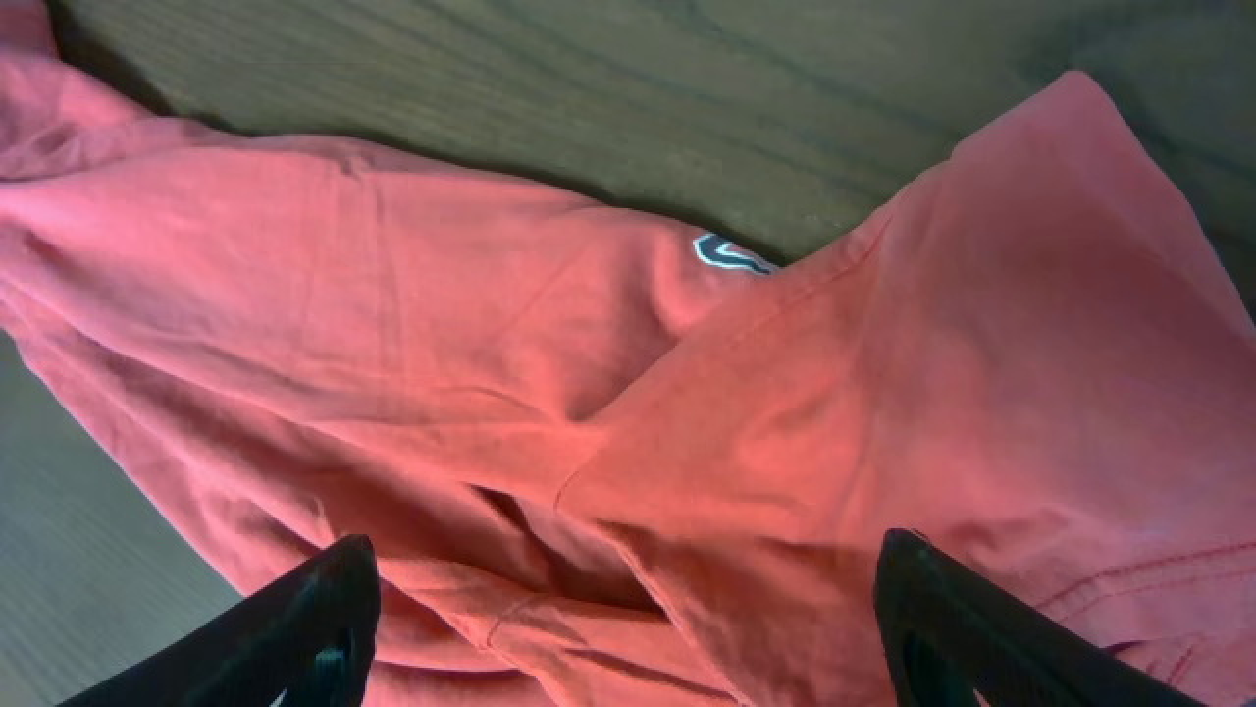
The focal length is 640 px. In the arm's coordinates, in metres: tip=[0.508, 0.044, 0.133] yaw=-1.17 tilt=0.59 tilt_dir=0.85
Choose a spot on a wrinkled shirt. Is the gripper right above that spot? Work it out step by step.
Wrinkled shirt: at (591, 334)
Going straight down, the gripper lands at: (724, 490)
Offset right in the image ≈ -0.050 m
Offset up in the image ≈ 0.055 m
Image right, in the arm's axes = (cos(yaw), sin(yaw)) = (cos(-1.17), sin(-1.17)) = (0.390, -0.921)
Image up, in the arm's axes = (-sin(yaw), cos(yaw)) = (0.921, 0.390)
Move = offset right × image right + offset up × image up = -0.050 × (0.390, -0.921) + 0.055 × (0.921, 0.390) = (0.031, 0.068) m
Target = tip + move = (0.508, 0.044) + (0.031, 0.068) = (0.539, 0.112) m
Distance to move = √(0.031² + 0.068²) = 0.075 m
Lined up (within 0.02 m)? 0.075 ≥ 0.02, so no
